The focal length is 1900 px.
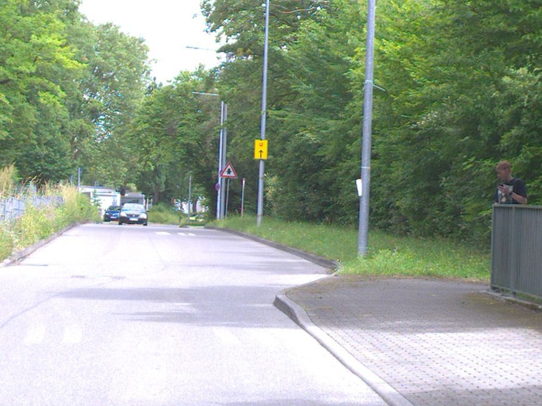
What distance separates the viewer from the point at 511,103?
32.3 m

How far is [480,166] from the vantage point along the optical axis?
34.7 metres

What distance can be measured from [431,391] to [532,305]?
842 cm

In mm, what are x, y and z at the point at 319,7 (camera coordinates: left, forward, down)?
(-1663, 65052, -6652)

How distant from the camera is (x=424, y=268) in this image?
95.3ft

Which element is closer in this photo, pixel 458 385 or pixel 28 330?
pixel 458 385

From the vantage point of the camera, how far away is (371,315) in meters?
20.5

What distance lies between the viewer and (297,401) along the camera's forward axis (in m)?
13.1

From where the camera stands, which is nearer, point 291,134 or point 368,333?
point 368,333

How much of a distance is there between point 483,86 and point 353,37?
21.8 metres

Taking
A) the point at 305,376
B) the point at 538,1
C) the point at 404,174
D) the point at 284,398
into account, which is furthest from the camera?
the point at 404,174

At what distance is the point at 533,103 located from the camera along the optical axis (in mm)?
31314

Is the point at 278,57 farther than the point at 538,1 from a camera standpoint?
Yes

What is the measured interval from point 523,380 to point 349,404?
1886 mm

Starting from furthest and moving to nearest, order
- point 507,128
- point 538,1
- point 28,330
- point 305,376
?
point 507,128 → point 538,1 → point 28,330 → point 305,376

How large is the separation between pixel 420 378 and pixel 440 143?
26294 mm

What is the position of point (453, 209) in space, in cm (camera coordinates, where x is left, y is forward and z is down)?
(-383, 3990, 13)

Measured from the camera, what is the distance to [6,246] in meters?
31.9

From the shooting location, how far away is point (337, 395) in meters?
13.5

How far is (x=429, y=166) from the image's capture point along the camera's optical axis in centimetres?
4026

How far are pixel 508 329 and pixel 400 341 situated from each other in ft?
5.59

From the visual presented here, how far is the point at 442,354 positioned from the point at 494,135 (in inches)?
713

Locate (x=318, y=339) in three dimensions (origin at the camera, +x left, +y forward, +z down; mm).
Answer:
(-455, 18322, 1304)
